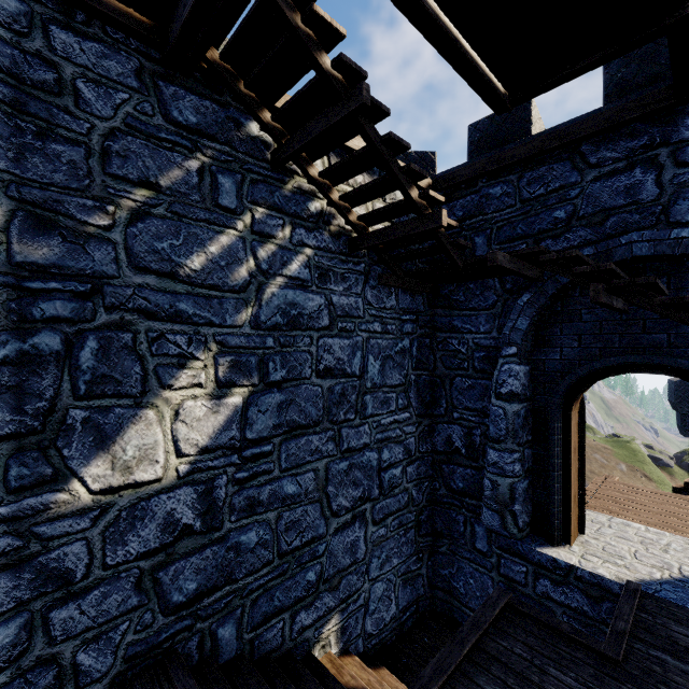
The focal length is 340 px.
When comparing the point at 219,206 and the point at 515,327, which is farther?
the point at 515,327

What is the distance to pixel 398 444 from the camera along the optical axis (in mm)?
5805

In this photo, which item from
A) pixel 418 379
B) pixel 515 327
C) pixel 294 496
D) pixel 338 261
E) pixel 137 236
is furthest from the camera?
pixel 418 379

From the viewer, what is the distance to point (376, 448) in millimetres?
5414

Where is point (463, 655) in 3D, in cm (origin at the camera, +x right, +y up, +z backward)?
(114, -297, -330)

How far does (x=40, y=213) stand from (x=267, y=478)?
3301mm

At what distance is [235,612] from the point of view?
3.80 meters

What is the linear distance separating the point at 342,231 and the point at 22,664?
5252 millimetres

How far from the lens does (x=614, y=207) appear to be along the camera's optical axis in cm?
447

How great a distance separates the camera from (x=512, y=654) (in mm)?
3377

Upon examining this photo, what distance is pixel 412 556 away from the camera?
608 centimetres

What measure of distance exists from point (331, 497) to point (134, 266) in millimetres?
3698

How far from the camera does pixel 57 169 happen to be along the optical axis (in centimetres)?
277

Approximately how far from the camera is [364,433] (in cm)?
523

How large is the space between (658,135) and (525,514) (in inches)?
213

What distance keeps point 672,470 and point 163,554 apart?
264 ft

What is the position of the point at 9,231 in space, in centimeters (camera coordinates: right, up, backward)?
(-249, 84, -256)

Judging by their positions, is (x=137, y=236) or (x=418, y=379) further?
(x=418, y=379)

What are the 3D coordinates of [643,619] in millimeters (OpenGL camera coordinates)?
(3296, -3035, -3801)

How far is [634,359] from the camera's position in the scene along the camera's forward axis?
14.9 ft

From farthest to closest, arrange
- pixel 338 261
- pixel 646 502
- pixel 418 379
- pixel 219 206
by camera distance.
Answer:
1. pixel 646 502
2. pixel 418 379
3. pixel 338 261
4. pixel 219 206

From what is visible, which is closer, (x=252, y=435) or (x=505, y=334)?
(x=252, y=435)

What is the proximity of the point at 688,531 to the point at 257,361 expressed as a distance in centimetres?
737
